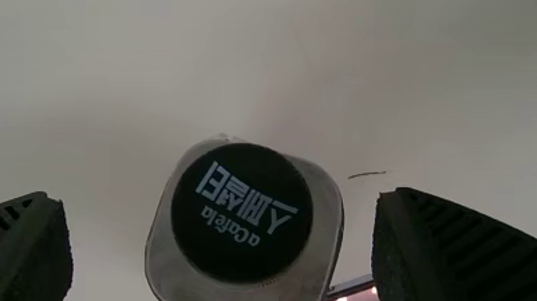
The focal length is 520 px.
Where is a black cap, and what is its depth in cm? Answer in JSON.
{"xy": [240, 206], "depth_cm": 14.1}
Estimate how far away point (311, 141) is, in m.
0.319
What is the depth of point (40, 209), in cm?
11.1
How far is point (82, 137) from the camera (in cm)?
31.9
